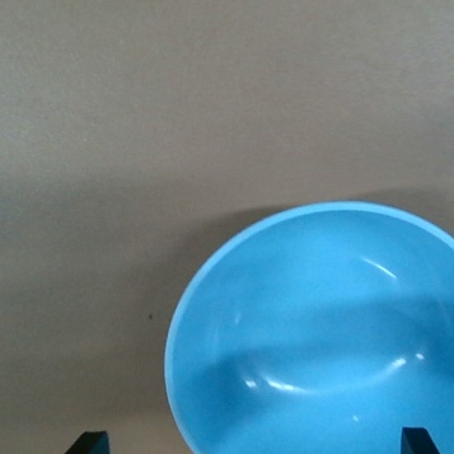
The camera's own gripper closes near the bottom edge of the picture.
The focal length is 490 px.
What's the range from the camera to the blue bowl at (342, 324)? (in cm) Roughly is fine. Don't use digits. Twenty-four centimetres
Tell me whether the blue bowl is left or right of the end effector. Right
